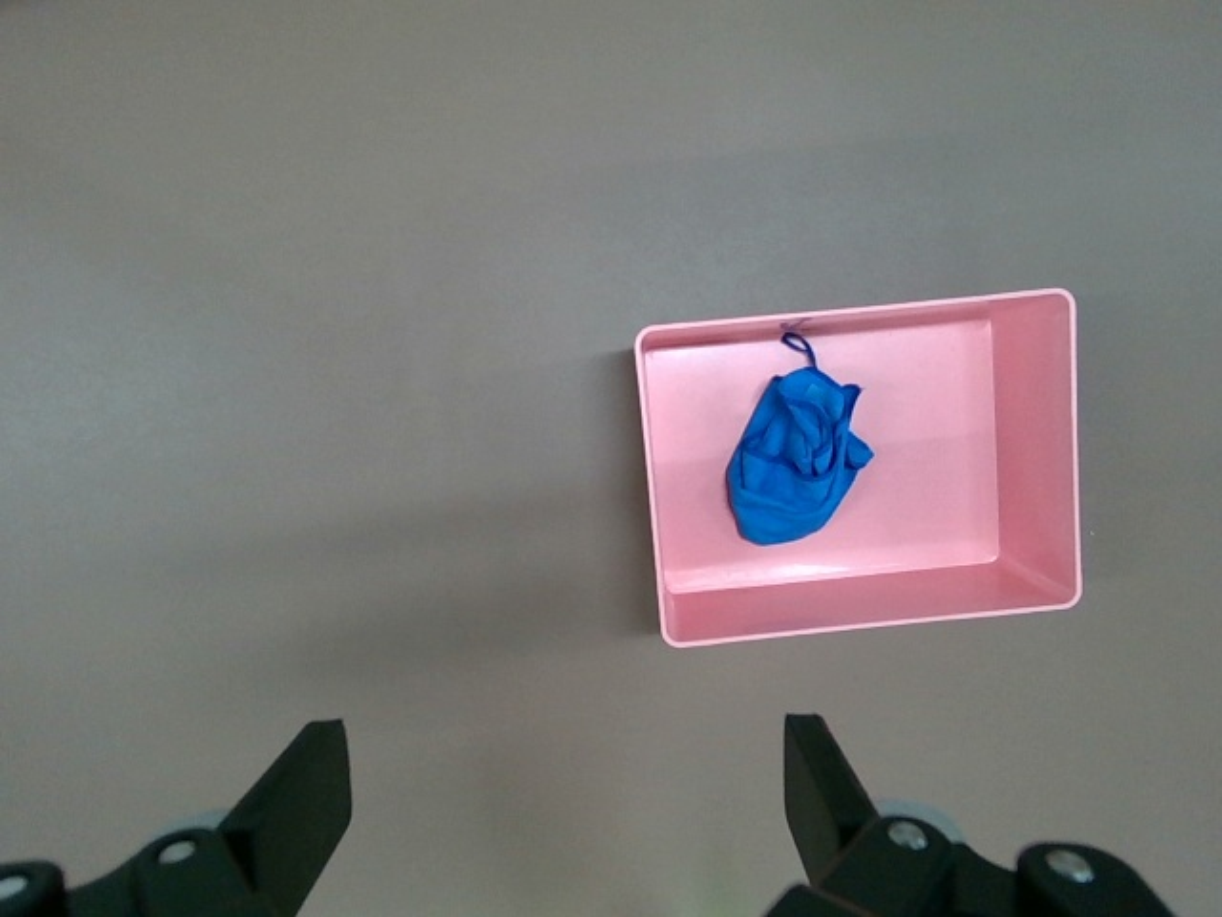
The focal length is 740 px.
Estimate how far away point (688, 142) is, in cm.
61.2
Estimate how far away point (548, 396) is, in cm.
63.6
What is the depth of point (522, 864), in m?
0.689
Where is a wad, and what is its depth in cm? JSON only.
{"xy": [793, 461], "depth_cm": 60.2}
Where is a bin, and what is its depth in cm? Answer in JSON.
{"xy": [860, 619], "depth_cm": 57.1}
